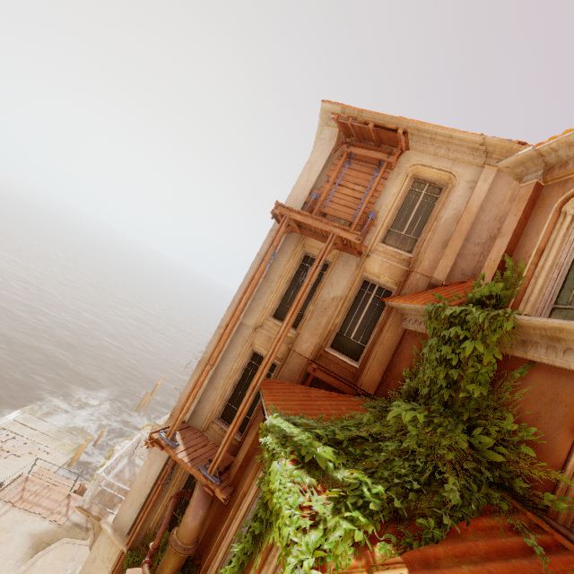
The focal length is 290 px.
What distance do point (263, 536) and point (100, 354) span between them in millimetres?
53318

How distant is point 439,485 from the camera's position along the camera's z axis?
4078mm

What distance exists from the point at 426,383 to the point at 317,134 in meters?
10.5

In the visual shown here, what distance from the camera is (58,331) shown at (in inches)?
1916

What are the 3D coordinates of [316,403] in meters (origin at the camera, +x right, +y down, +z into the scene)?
(0.72, 2.85, 7.04)

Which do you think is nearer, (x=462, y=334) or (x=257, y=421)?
(x=462, y=334)

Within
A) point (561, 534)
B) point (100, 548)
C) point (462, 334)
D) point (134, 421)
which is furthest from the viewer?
point (134, 421)

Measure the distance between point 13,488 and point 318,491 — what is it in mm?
17915

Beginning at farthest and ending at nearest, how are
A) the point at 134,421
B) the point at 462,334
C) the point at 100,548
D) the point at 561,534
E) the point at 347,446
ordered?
the point at 134,421 → the point at 100,548 → the point at 462,334 → the point at 347,446 → the point at 561,534

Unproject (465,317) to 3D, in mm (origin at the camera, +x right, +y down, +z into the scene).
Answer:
(3548, 614, 5691)

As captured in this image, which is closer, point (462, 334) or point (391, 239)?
point (462, 334)

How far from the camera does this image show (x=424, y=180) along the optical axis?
9.66m

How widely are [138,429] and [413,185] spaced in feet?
125

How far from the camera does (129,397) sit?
40.1m

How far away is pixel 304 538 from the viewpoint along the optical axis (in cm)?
311

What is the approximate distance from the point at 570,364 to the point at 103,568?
527 inches

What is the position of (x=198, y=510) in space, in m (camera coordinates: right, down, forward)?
(-2.16, 5.47, 7.02)

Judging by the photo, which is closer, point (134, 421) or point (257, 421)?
point (257, 421)

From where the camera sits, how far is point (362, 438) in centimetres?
523

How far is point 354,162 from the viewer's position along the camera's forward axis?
1003 centimetres

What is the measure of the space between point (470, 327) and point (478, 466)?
2350mm

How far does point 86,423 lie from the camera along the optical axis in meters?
29.8

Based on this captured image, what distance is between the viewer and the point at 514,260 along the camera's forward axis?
6.01 meters
